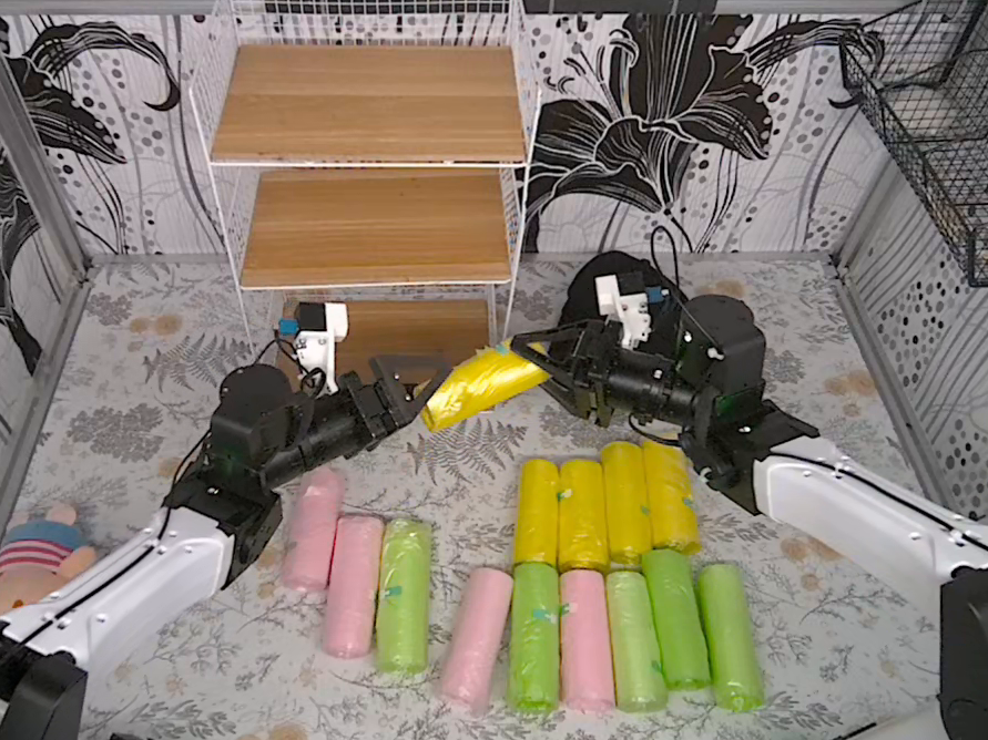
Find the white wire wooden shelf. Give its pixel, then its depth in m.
(365, 143), 0.758 m
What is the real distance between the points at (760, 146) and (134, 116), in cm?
85.8
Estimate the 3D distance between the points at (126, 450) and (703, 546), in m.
0.71
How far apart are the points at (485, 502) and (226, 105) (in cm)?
53.7
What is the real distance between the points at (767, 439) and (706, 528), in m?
0.35
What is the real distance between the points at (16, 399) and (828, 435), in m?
1.09
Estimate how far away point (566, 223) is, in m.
1.24
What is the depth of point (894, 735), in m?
0.57
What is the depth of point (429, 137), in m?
0.77
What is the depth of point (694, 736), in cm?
81.1
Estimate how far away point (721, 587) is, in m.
0.88
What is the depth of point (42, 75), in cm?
102.9
